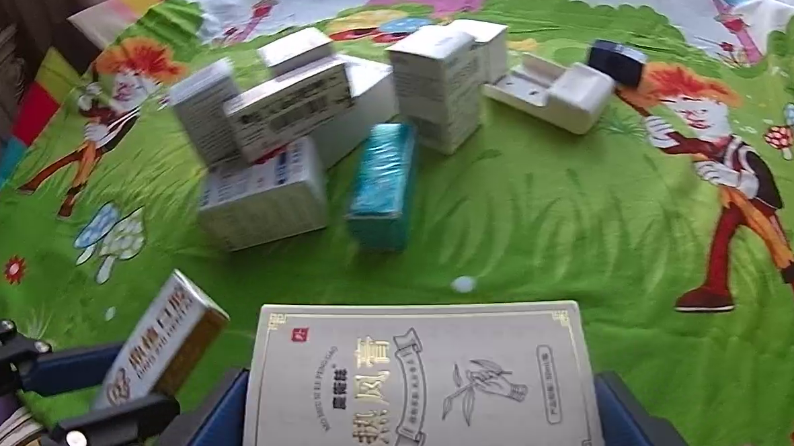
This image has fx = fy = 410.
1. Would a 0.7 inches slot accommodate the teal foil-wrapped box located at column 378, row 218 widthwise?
No
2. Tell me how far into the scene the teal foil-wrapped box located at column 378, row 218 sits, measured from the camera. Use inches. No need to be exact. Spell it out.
Eight inches
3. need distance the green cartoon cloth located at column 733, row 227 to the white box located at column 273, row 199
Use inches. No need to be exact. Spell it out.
Eleven inches
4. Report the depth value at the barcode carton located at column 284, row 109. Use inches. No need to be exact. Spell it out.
Eight inches
